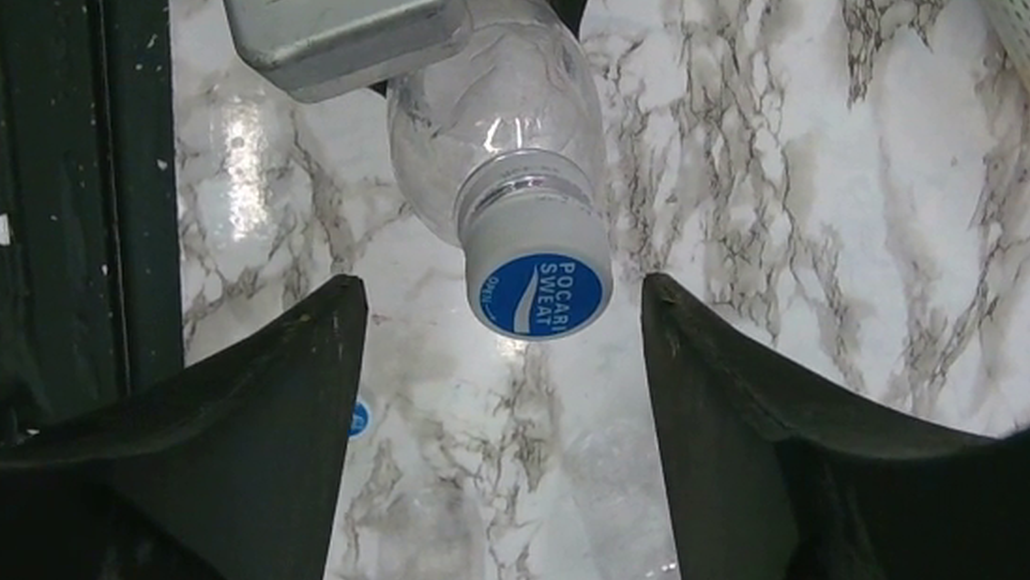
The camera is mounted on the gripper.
<question>Does dragging the marble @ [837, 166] rightward take it away from the middle of the image?</question>
<answer>yes</answer>
<question>Suppose you trimmed away the left half of the picture. Would most of the marble remain?</question>
<answer>yes</answer>
<question>If the bottle @ [496, 128] and the marble were towed in a line straight toward the camera, would the bottle @ [496, 128] be in front?</question>
<answer>yes</answer>
<question>If the only one of the marble and the bottle @ [496, 128] left unmoved is the one nearest the lens, is the marble left unmoved?</question>
<answer>no</answer>
<question>When a scanner sweeps this picture from top to bottom, does it reach the bottle @ [496, 128] later than the cap @ [537, 246]?</question>
<answer>no</answer>
